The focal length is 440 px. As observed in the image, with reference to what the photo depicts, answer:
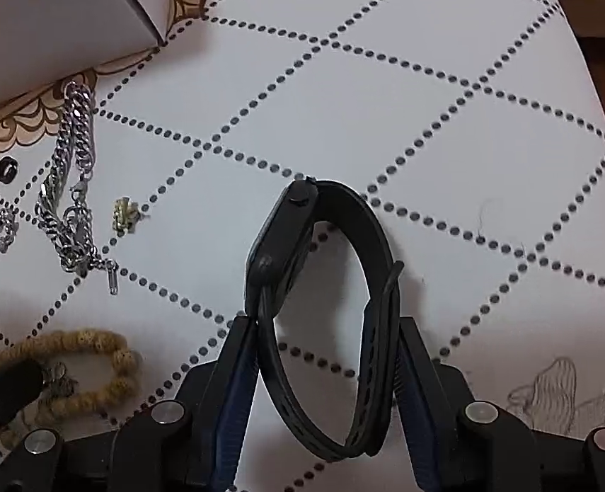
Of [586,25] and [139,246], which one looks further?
[586,25]

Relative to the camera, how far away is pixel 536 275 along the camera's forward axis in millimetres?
134

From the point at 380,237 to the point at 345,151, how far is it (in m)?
0.037

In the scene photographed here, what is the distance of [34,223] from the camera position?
17.1 centimetres

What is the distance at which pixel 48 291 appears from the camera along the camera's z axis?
0.164m

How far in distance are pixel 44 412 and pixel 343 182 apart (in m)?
0.159

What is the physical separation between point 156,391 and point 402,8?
18.1 centimetres

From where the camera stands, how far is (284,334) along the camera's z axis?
0.146 meters

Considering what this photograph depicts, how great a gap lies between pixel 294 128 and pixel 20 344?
15.0cm

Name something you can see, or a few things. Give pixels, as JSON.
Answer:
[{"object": "black watch band", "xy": [327, 304]}]

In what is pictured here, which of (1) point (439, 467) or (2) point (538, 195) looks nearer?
(1) point (439, 467)

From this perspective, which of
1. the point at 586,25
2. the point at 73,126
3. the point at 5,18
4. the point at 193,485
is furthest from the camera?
the point at 586,25

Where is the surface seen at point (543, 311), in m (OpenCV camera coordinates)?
(0.082, 0.024, 0.131)

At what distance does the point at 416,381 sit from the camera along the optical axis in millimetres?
90

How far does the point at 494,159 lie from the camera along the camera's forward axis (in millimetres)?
143

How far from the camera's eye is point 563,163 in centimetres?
13.8

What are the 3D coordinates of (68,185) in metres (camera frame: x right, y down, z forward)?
(-0.103, -0.025, 0.171)

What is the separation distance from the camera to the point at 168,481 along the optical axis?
0.210 ft
